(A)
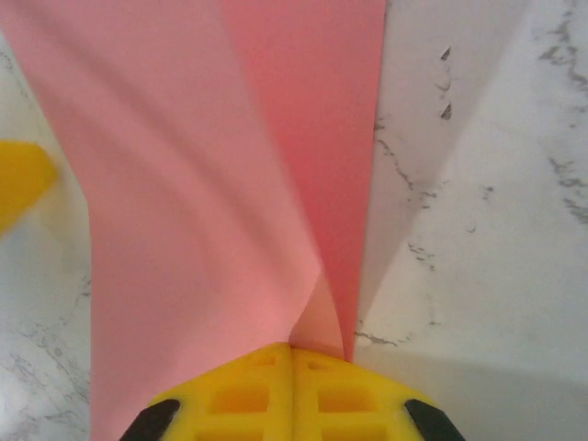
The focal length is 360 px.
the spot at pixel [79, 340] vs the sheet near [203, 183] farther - the spot at pixel [79, 340]
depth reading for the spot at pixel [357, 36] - 65 mm
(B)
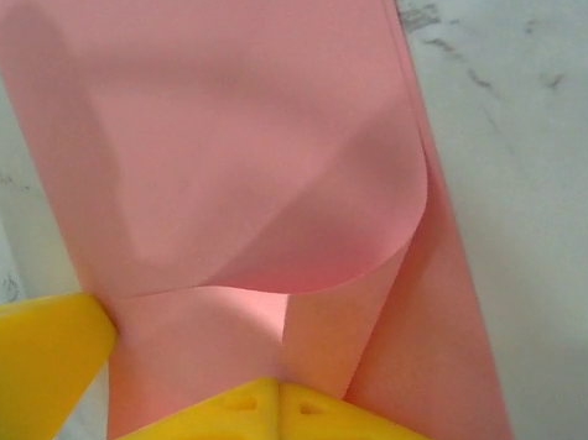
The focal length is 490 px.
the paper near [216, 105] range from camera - 84 mm
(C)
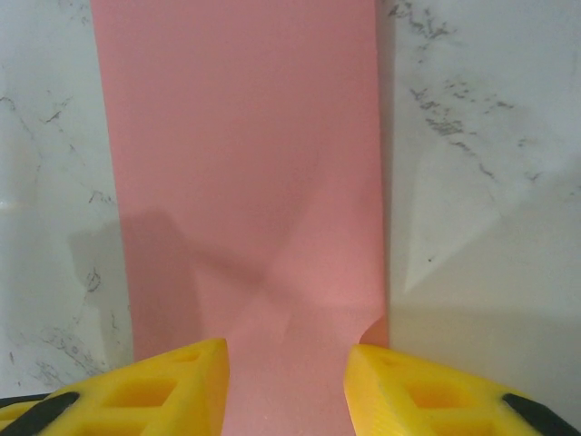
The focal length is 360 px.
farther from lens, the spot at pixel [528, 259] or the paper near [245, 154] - the paper near [245, 154]
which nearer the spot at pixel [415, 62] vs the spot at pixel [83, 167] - the spot at pixel [415, 62]
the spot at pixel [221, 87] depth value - 100 mm
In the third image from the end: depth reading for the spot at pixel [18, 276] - 131 mm
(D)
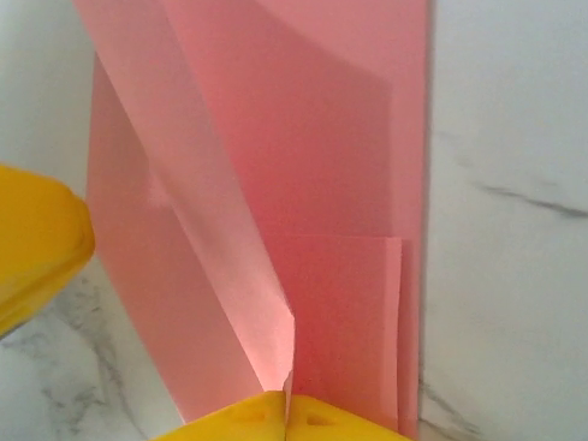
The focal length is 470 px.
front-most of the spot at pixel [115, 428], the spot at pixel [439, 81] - the spot at pixel [439, 81]
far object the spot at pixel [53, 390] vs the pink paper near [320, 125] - the spot at pixel [53, 390]
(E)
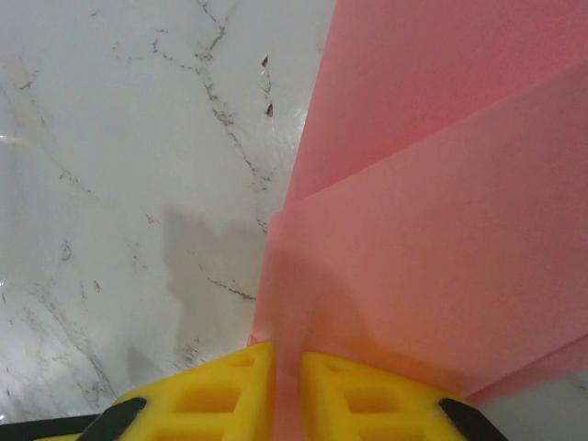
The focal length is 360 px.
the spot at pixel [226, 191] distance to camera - 94 mm
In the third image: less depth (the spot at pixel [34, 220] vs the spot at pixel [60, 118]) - the spot at pixel [60, 118]
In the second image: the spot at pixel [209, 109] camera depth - 86 mm
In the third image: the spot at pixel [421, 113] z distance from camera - 75 mm
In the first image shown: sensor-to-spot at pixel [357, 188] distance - 72 mm
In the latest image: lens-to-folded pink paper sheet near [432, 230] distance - 65 mm
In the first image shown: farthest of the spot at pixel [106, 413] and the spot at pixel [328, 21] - the spot at pixel [106, 413]
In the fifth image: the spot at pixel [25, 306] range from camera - 211 mm
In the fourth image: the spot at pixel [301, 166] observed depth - 96 mm
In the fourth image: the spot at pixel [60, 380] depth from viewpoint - 140 mm
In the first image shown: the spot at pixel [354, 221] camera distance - 74 mm
